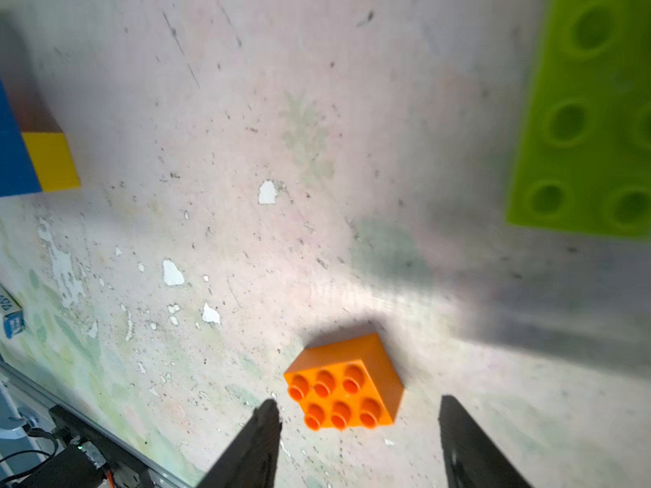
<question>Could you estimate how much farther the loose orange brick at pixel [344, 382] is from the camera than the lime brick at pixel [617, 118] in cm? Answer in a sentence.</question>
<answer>The loose orange brick at pixel [344, 382] sits 6.3 centimeters further back.</answer>
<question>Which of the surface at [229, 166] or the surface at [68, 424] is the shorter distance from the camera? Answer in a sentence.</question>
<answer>The nearer one is the surface at [229, 166].</answer>
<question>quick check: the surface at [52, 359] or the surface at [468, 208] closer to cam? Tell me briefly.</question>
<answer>The surface at [468, 208], by the look of it.</answer>
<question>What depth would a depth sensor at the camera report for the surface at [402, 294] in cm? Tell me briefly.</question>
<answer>Roughly 11.7 centimeters.</answer>
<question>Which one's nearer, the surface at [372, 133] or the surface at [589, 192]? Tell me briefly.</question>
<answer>The surface at [589, 192], by the look of it.</answer>
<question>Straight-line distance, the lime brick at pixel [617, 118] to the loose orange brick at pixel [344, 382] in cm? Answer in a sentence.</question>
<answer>It's about 11.7 centimeters.</answer>
